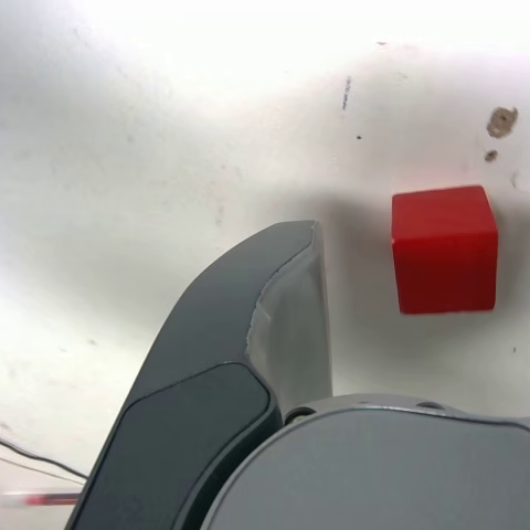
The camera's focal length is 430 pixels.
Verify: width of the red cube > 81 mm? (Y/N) N.
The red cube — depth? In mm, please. 166
